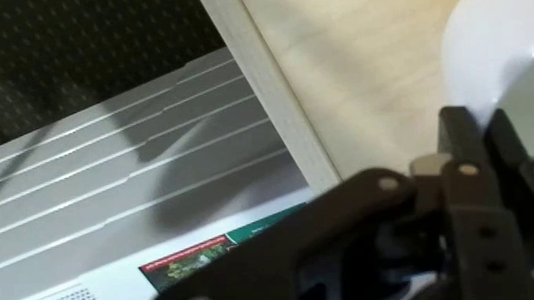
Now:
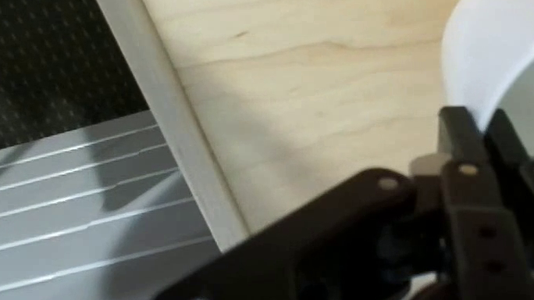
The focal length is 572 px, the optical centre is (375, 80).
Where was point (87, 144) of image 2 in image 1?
[110, 114]
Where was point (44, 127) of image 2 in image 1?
[59, 114]
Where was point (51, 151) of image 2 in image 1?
[76, 127]
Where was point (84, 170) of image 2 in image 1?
[112, 136]
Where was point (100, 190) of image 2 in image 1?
[132, 148]
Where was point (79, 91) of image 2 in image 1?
[88, 74]
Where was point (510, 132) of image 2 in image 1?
on the gripper
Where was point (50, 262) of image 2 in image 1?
[99, 212]
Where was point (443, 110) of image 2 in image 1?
on the gripper
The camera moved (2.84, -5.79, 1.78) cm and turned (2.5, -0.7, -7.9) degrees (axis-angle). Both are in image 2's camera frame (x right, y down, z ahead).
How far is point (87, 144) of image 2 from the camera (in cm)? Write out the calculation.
In image 1: (110, 114)
Lens distortion: small
Without the rotation = (110, 114) rotated by (-2.5, 0.7, 7.9) degrees = (114, 103)
Disparity in y = 103 - 144 = -41 px
Pixels from centre = 103 - 80 = 23 px
Depth = (focal length * move down - pixels from centre * move ahead) / disparity = (572 * (-5.79) - 23 * 1.78) / (-41) = (-3311.88 - 40.94) / (-41) = -3352.82 / (-41) = 81.8 cm
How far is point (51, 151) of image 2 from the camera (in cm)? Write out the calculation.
In image 1: (76, 127)
Lens distortion: small
Without the rotation = (76, 127) rotated by (-2.5, 0.7, 7.9) degrees = (79, 111)
Disparity in y = 111 - 151 = -40 px
Pixels from centre = 111 - 80 = 31 px
Depth = (focal length * move down - pixels from centre * move ahead) / disparity = (572 * (-5.79) - 31 * 1.78) / (-40) = (-3311.88 - 55.18) / (-40) = -3367.06 / (-40) = 84.2 cm
